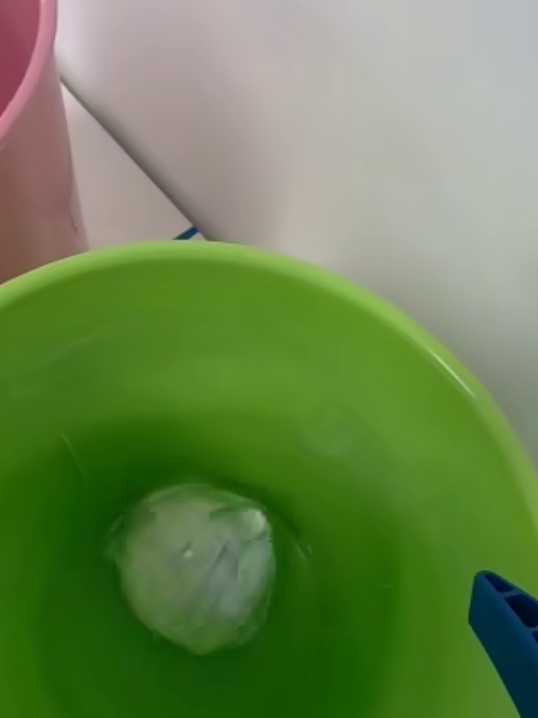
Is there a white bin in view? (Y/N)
N
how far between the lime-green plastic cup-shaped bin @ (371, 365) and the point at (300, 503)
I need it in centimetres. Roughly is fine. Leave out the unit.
10
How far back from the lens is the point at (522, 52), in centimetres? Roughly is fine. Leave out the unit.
21
